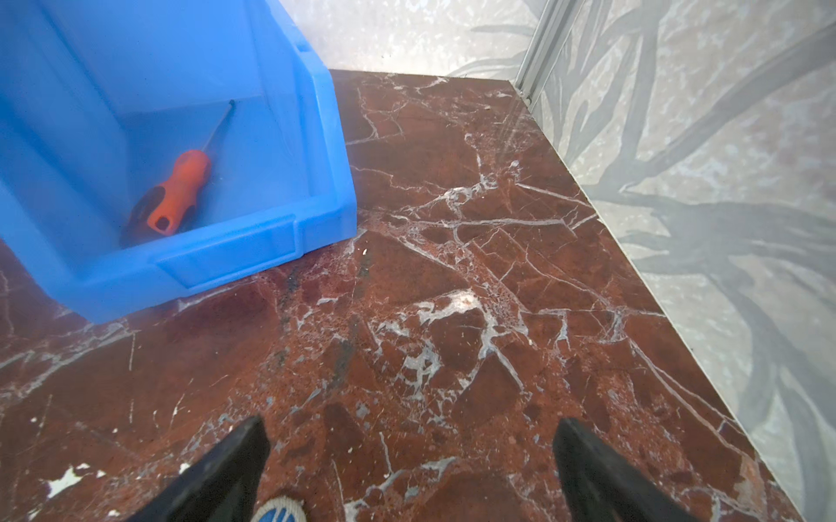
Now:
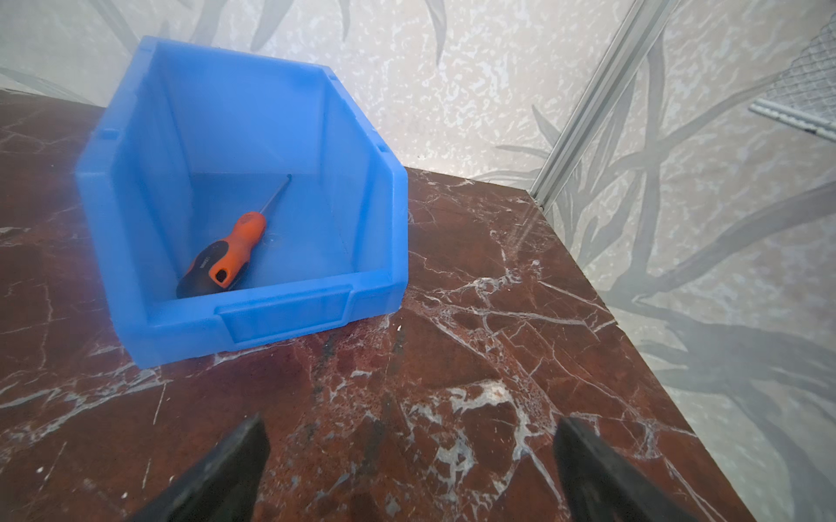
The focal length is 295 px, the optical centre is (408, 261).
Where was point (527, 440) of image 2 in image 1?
[493, 340]
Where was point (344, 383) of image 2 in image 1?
[311, 312]
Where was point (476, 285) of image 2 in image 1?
[447, 197]
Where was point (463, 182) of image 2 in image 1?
[435, 80]
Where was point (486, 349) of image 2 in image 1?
[456, 260]
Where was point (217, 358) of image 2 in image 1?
[181, 304]
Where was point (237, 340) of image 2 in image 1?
[189, 285]
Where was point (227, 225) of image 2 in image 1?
[167, 168]
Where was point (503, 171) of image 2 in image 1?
[483, 60]
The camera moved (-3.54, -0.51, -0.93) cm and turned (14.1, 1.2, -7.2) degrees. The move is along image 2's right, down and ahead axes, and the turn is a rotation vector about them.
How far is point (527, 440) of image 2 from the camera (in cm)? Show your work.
In image 1: (493, 340)
Lens distortion: small, but non-square pixels can throw off triangulation
Depth by eye ≈ 20.5 cm
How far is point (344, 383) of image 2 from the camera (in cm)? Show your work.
In image 1: (311, 312)
Lens distortion: small
Corrected for the turn = (311, 312) rotated by (-14.1, -1.2, 7.2) degrees = (286, 378)
Shift in x = 286 − 344 = -58 px
Pixels from centre = 286 − 408 = -122 px
Depth = (focal length × move right − pixels from centre × move ahead) ÷ shift = (295 × (-3.54) − (-122) × (-0.93)) ÷ (-58) = (-1044.3 − 113.46) ÷ (-58) = -1157.76 ÷ (-58) = 20.0 cm
